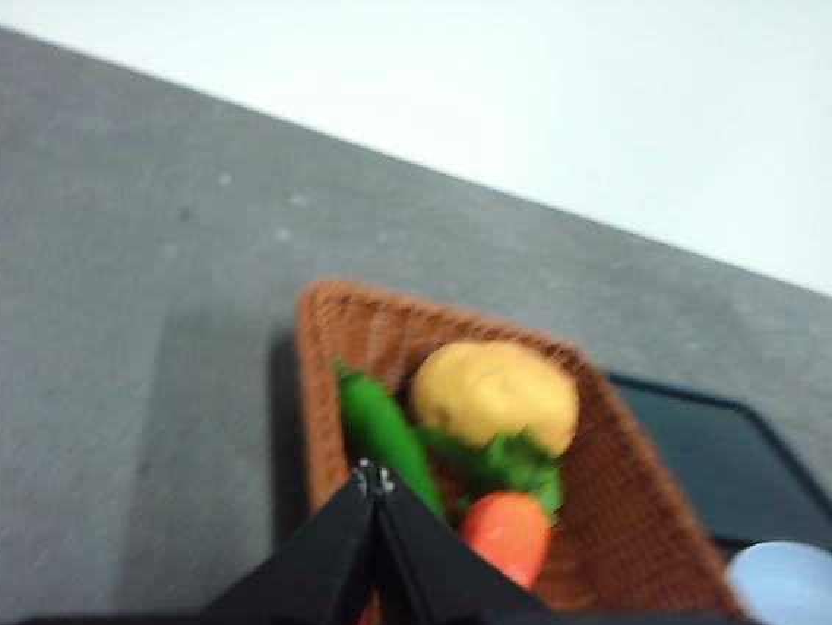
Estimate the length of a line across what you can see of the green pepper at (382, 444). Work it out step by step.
True size: about 2.7 cm
Endpoints: (364, 456), (410, 428)
Apparent size = sqrt((410 - 364)^2 + (456 - 428)^2) = 54 px
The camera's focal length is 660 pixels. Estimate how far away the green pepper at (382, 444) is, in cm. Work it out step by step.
Depth = focal length * true size / apparent size = 660 * 2.7 / 54 = 33.0 cm
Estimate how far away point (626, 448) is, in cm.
36.0
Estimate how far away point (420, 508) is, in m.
0.11
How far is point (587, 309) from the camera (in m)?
0.64
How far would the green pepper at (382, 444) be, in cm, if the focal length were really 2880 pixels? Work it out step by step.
Depth = focal length * true size / apparent size = 2880 * 2.7 / 54 = 144.0 cm
